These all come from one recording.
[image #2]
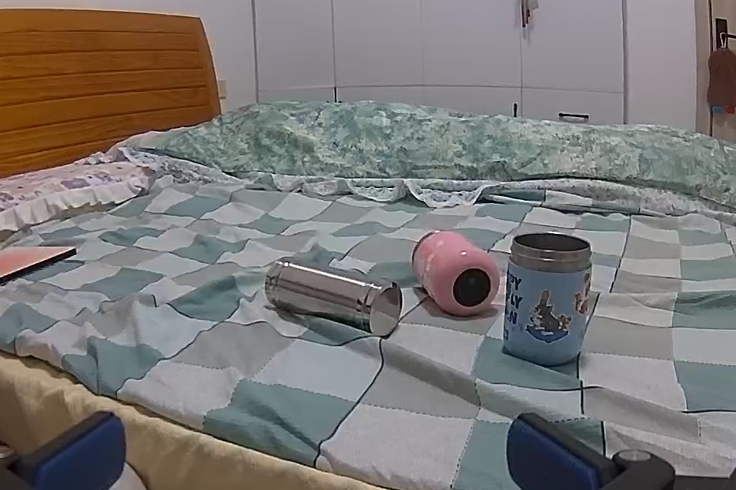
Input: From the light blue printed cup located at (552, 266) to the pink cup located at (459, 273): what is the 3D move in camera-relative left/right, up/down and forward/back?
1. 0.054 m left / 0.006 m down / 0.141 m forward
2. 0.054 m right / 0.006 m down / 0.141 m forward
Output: 1
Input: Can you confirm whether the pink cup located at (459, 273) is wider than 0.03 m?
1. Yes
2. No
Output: 1
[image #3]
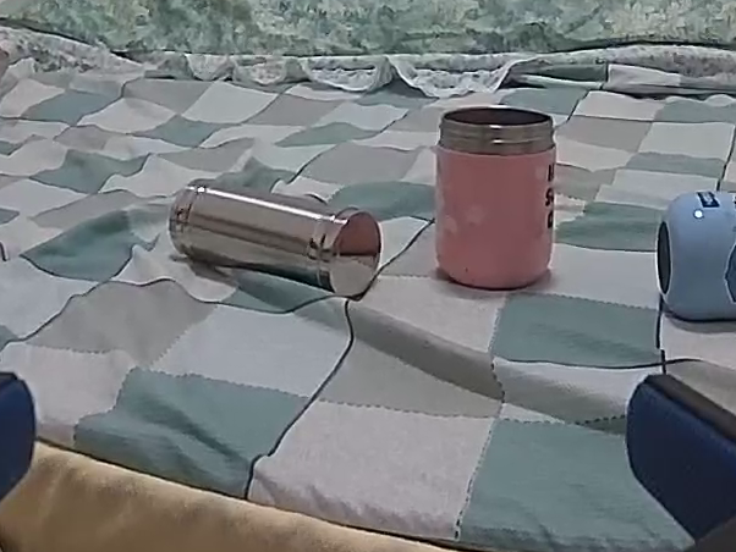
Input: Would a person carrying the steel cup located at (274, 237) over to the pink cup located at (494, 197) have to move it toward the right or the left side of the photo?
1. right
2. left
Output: 1
